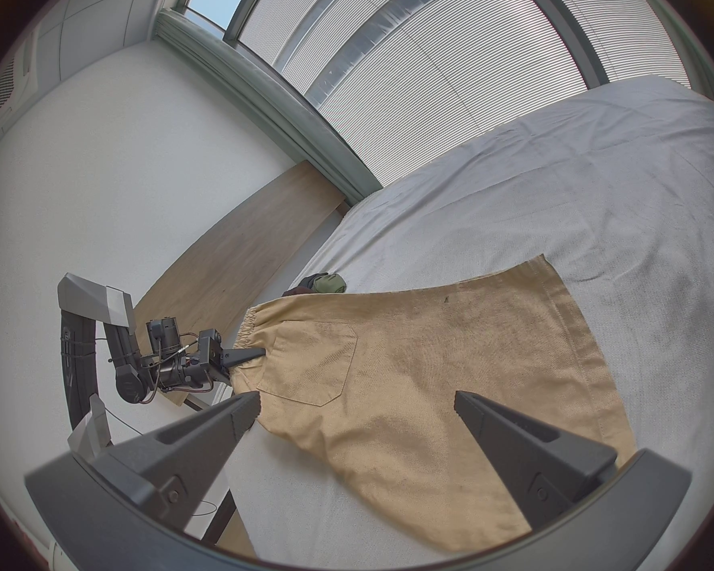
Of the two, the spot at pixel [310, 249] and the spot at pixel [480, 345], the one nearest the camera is the spot at pixel [480, 345].
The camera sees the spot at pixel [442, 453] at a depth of 0.148 metres.
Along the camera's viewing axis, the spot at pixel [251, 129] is 1.106 metres out.
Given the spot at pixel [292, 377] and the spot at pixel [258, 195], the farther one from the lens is the spot at pixel [258, 195].
